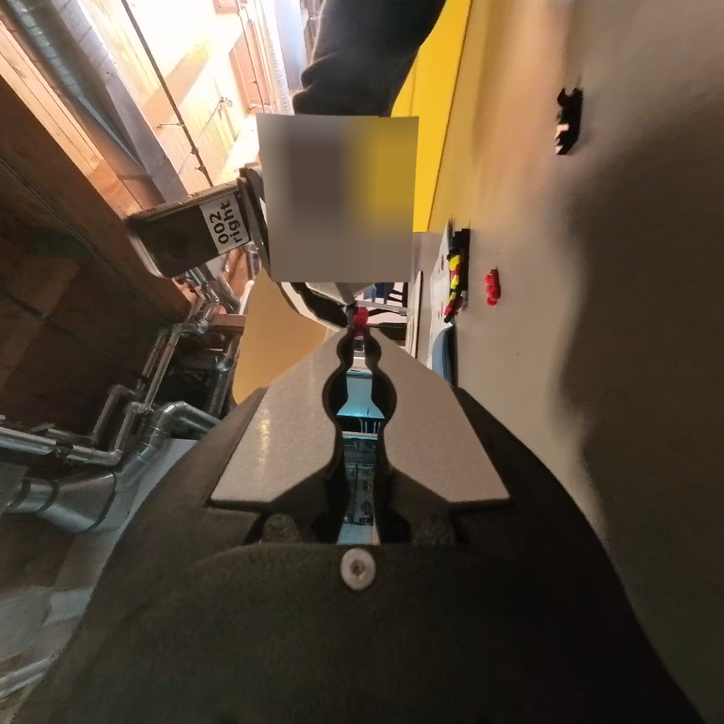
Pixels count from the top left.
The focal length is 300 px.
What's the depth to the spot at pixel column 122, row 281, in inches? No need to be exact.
108 inches
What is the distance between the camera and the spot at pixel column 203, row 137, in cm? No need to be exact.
420 centimeters
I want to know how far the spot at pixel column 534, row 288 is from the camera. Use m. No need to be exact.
0.13 meters
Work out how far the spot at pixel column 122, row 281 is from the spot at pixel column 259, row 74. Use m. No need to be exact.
4.56 meters
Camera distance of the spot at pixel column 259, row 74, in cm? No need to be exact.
495 centimeters
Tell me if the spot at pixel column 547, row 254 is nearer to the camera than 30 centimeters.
yes
